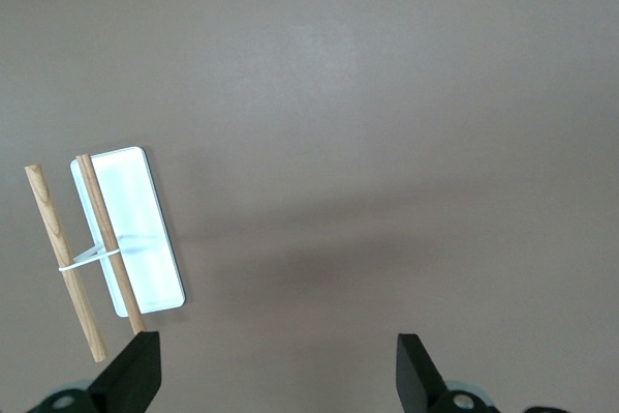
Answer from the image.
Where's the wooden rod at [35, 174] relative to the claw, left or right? Left
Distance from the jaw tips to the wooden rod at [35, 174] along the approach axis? Roughly 0.272 metres
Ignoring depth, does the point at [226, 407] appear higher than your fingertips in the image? No
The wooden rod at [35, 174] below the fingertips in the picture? No
